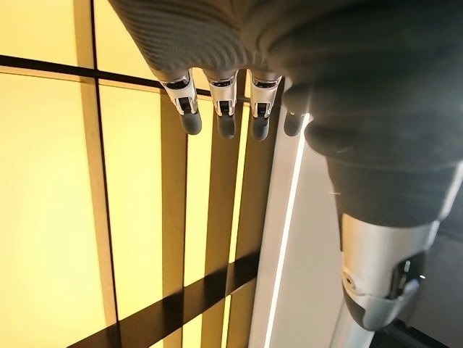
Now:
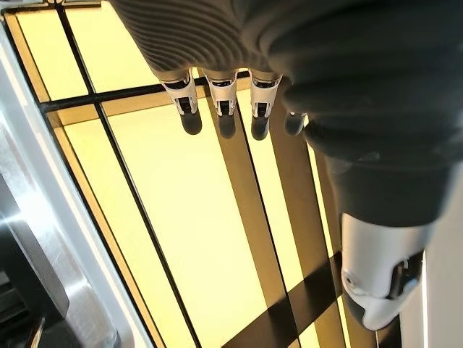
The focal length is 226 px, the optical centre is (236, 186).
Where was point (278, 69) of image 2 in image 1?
on the gripper
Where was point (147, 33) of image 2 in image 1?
on the gripper
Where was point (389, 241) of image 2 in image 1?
on the gripper
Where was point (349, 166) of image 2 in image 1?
on the gripper
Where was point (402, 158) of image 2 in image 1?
on the gripper
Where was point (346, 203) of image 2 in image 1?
on the gripper
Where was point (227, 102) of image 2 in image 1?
on the gripper
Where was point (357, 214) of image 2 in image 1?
on the gripper
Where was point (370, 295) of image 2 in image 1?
on the gripper
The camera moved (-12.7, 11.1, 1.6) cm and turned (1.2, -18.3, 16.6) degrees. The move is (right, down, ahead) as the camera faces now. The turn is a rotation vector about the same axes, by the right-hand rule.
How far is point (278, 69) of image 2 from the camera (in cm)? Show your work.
Match in image 1: it moves with the camera, so can't triangulate
Depth ≈ 6.9 cm
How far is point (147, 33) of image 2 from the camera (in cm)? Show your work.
Match in image 1: it moves with the camera, so can't triangulate
Depth ≈ 7.3 cm
